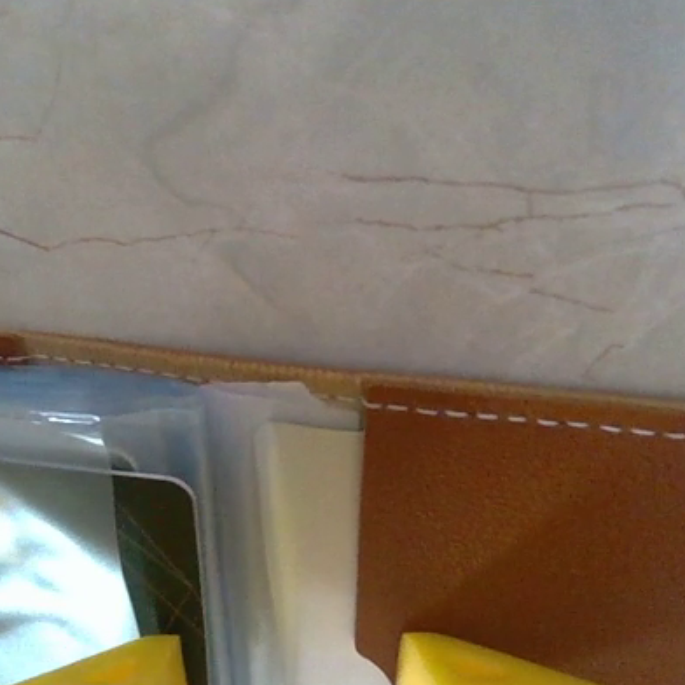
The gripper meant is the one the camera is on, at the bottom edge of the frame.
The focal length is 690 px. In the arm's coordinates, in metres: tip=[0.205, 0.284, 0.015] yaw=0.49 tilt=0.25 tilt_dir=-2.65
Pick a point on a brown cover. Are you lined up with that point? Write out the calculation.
Brown cover: pixel (649, 547)
Going straight down, the gripper lands at: (293, 666)
Gap right in the image ≈ 0.040 m
Gap up in the image ≈ 0.024 m
Image right, in the arm's axes = (cos(yaw), sin(yaw)) = (cos(0.49), sin(0.49)) = (0.882, 0.471)
Image up, in the arm's axes = (-sin(yaw), cos(yaw)) = (-0.471, 0.882)
Move = gap right × image right + gap up × image up = 0.040 × (0.882, 0.471) + 0.024 × (-0.471, 0.882) = (0.024, 0.040) m
Goal = tip + move = (0.205, 0.284) + (0.024, 0.040) = (0.229, 0.324) m
Length of the move = √(0.024² + 0.040²) = 0.047 m
Lined up (within 0.02 m)? 0.047 ≥ 0.02, so no
